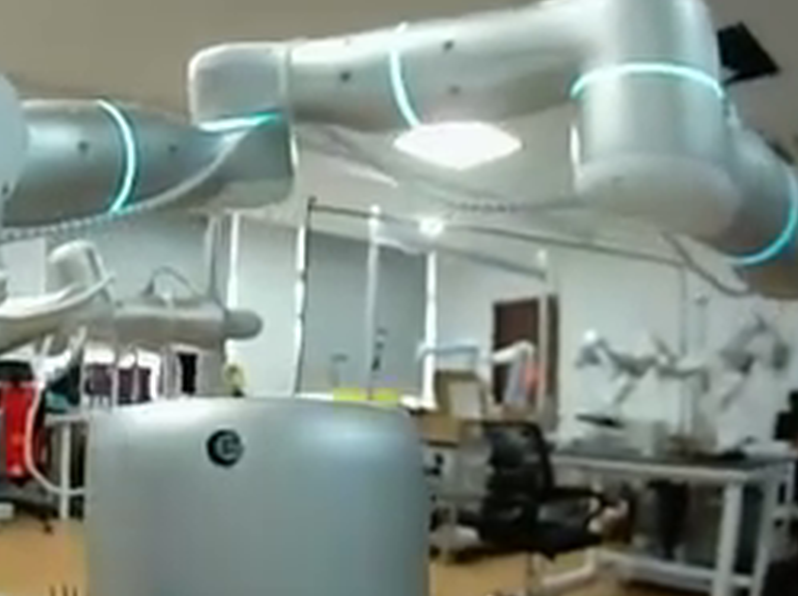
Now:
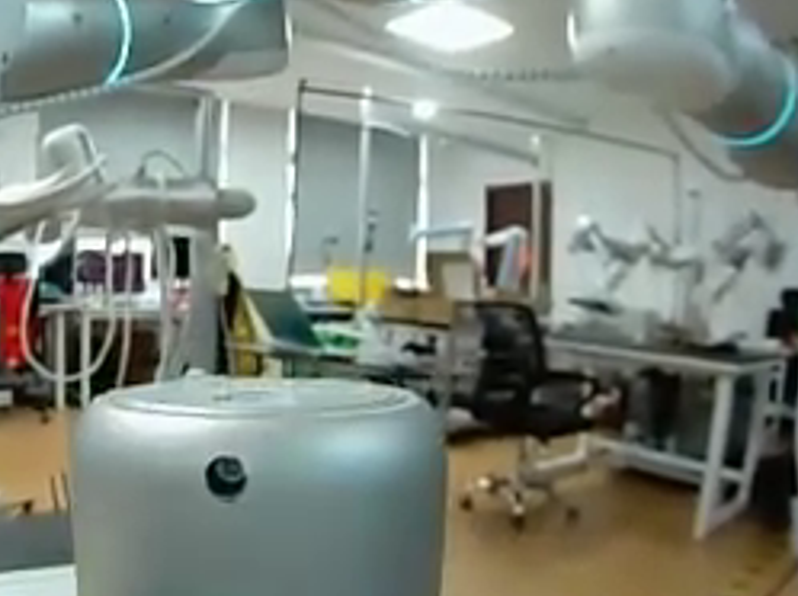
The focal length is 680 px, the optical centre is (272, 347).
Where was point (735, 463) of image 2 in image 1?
[745, 568]
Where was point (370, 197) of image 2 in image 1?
[378, 314]
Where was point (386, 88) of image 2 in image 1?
[393, 206]
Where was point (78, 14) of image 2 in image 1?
[83, 141]
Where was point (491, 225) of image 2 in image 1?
[498, 342]
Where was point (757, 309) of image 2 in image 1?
[765, 412]
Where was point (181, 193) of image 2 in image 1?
[188, 313]
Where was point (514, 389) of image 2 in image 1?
[521, 507]
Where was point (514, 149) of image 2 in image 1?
[521, 264]
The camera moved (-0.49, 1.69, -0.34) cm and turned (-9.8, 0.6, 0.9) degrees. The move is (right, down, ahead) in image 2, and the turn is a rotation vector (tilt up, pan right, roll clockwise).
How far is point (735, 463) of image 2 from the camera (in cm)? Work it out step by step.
Match in image 1: (745, 568)
Lens distortion: too large to triangulate
Depth ≈ 266.1 cm
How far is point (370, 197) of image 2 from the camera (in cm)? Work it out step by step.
Match in image 1: (378, 314)
Lens distortion: small
With the camera's turn undone = (378, 314) rotated by (9.8, -0.6, -0.9) degrees = (372, 194)
Parallax in y = 194 - 197 = -3 px, too small to triangulate
Depth ≈ 487.7 cm
